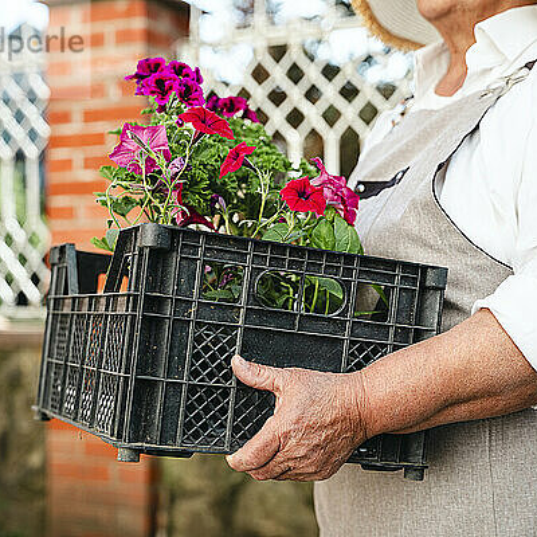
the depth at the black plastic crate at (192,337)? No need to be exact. 139 cm.
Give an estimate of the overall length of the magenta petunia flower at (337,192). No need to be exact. 8 cm.
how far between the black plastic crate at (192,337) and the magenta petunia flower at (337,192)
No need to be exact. 27 cm.
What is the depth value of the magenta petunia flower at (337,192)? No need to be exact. 156 cm.
